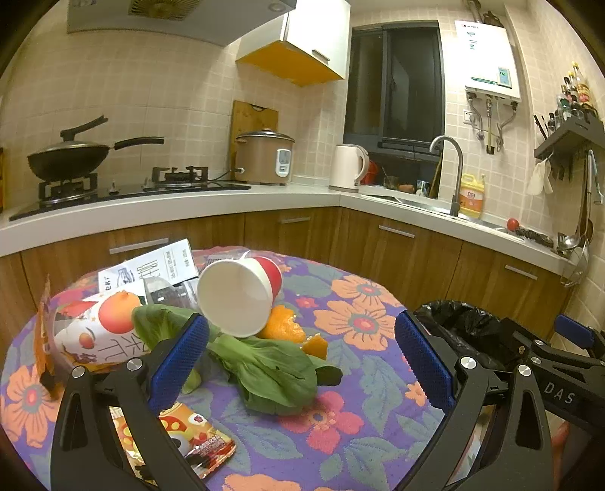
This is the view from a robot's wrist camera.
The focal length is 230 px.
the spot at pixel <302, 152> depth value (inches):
55.2
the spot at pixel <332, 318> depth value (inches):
11.4
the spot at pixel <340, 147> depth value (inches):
42.3
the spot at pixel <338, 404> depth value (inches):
6.6
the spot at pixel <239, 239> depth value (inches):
24.7
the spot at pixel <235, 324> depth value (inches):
7.4
